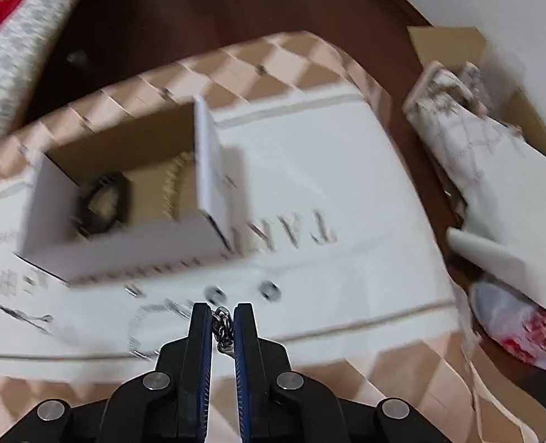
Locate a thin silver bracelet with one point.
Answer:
[149,321]

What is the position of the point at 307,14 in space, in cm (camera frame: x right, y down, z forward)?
(16.8, -82.2, 118.7)

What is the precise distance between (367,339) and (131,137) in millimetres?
275

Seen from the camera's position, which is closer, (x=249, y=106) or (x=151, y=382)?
(x=151, y=382)

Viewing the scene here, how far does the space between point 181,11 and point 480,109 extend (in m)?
1.335

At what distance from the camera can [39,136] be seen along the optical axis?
0.406 m

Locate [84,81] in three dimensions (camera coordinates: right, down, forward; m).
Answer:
(-0.776, -0.606, 1.205)

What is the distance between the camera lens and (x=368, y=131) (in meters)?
0.327

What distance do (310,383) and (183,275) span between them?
221 millimetres

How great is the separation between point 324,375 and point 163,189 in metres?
0.228

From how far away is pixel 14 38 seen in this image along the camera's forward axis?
614 mm

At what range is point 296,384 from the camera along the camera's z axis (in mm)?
79

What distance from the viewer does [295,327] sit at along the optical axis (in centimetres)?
25.5

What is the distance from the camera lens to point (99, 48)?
4.316 feet

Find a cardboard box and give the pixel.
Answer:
[535,125]

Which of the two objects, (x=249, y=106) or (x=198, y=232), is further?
(x=249, y=106)

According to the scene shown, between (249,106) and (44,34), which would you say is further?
(44,34)

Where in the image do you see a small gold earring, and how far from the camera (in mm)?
[133,290], 284 mm

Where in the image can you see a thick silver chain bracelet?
(223, 330)

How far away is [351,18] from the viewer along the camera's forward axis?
1150mm

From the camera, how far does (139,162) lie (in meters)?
0.335
